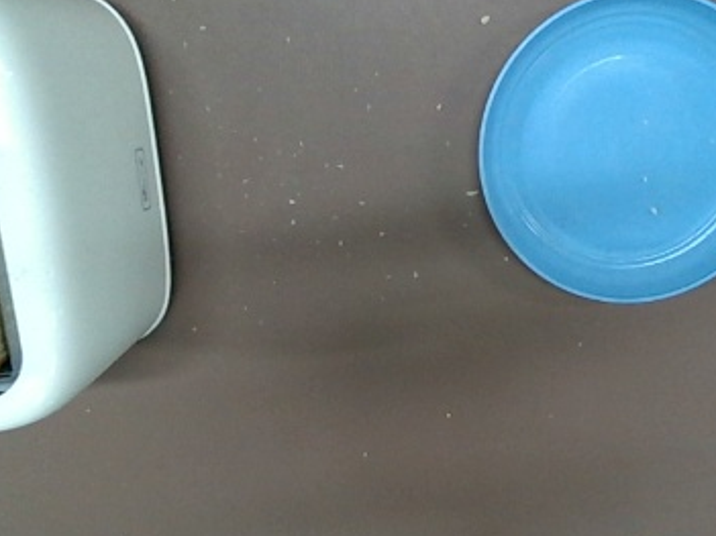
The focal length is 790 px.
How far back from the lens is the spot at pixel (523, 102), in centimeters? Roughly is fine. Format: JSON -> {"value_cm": 49}
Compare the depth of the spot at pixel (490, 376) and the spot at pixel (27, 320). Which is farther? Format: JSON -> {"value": "spot at pixel (490, 376)"}
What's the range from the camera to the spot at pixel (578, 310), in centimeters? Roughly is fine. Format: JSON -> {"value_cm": 54}
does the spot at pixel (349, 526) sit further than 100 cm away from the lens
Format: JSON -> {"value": false}
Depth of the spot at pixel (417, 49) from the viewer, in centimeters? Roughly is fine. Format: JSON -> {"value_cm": 50}
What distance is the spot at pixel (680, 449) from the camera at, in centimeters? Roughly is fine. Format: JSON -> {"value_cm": 56}
